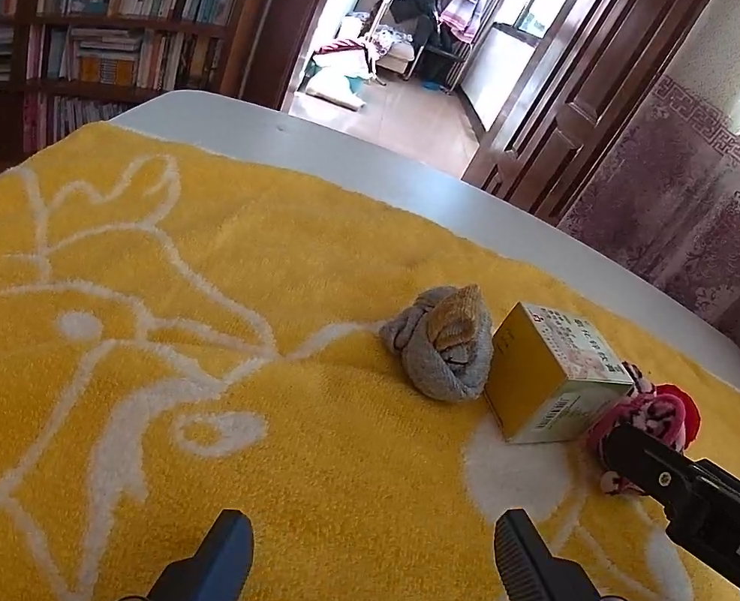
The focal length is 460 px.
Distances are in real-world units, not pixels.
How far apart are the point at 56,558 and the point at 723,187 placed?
0.707 m

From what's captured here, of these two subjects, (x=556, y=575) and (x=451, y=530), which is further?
(x=451, y=530)

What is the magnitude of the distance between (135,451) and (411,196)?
286mm

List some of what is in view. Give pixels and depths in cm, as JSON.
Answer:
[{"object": "pink sock", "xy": [656, 413], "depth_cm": 17.1}, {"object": "box", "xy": [555, 383], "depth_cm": 16.6}, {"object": "grey sock", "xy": [446, 346], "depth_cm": 17.2}]

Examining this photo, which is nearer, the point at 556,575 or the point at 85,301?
the point at 556,575

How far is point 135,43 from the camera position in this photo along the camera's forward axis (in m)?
1.143

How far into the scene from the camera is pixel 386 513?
14.0cm

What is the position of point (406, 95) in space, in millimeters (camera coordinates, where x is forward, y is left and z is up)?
(3617, -294, 1743)

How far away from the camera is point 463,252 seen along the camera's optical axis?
30.5 cm

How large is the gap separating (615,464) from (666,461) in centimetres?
2.6

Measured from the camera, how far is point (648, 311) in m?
0.403

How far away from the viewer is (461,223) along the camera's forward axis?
1.159 ft

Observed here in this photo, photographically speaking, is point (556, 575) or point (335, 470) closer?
point (556, 575)

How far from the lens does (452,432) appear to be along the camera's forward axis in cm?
17.8

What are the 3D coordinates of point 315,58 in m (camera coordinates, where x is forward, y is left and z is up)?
(2.714, 0.345, 1.600)

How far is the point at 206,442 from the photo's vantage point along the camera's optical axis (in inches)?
5.41

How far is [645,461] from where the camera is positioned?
0.462ft

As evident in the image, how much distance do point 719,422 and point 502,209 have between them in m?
0.273
